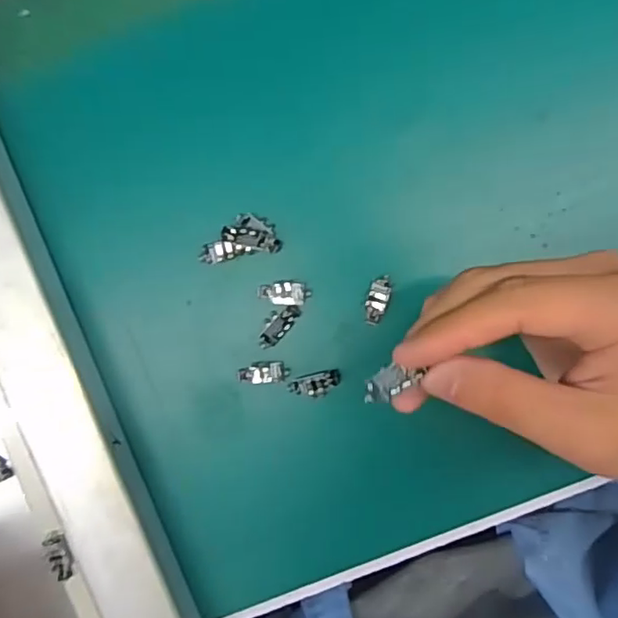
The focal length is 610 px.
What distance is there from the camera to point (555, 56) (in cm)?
33.9

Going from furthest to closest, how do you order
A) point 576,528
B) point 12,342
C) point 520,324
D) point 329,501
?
point 576,528, point 329,501, point 12,342, point 520,324

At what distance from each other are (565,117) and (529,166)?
0.107ft

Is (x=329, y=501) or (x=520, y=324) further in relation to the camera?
(x=329, y=501)

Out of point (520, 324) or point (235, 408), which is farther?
point (235, 408)

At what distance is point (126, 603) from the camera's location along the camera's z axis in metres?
0.31

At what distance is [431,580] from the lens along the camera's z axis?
387 millimetres

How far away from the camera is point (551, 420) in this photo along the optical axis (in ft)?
0.70

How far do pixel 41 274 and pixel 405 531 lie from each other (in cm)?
25.2

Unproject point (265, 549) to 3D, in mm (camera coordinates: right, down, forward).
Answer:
(-24, 134, 338)

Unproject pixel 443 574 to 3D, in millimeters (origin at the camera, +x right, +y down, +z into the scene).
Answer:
(88, 174, 391)

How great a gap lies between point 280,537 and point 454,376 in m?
0.17

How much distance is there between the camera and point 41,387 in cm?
30.3

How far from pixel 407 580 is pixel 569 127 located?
0.30m

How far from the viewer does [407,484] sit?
374mm

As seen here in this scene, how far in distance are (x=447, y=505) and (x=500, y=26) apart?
284mm

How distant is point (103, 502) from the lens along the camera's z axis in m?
0.31

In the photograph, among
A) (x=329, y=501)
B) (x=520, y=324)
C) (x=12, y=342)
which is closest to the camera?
(x=520, y=324)

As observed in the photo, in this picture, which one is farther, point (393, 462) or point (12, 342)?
point (393, 462)

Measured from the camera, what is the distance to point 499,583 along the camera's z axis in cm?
39.5

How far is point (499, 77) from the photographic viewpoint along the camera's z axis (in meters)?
0.35

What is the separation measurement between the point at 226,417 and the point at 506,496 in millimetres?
185

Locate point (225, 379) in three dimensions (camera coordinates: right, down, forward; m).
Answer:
(-0.044, 0.038, 0.329)
